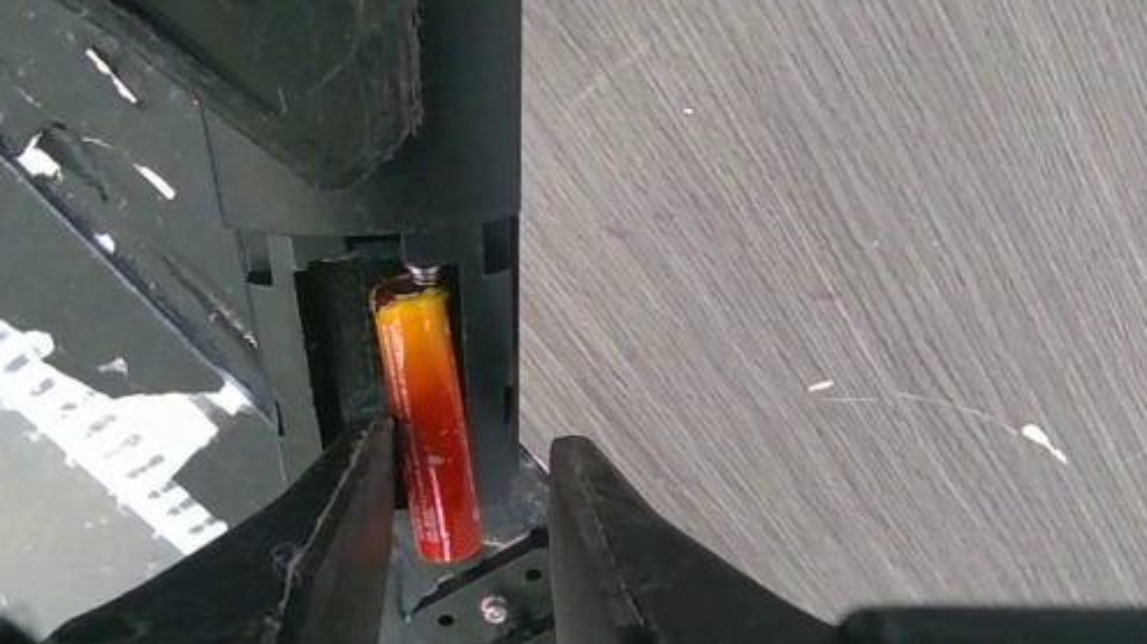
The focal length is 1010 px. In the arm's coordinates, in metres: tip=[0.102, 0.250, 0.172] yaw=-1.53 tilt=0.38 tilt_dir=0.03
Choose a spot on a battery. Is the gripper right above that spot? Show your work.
Battery: at (411, 297)
Spot straight below the gripper: (467, 447)
Offset right in the image ≈ -0.007 m
Offset up in the image ≈ 0.026 m
Image right, in the arm's axes = (cos(yaw), sin(yaw)) = (cos(-1.53), sin(-1.53)) = (0.041, -0.999)
Image up, in the arm's axes = (-sin(yaw), cos(yaw)) = (0.999, 0.041)
Move = offset right × image right + offset up × image up = -0.007 × (0.041, -0.999) + 0.026 × (0.999, 0.041) = (0.026, 0.008) m
Goal = tip + move = (0.102, 0.250) + (0.026, 0.008) = (0.128, 0.258) m
Length of the move = √(0.026² + 0.008²) = 0.027 m
Lined up (within 0.02 m)? 0.027 ≥ 0.02, so no
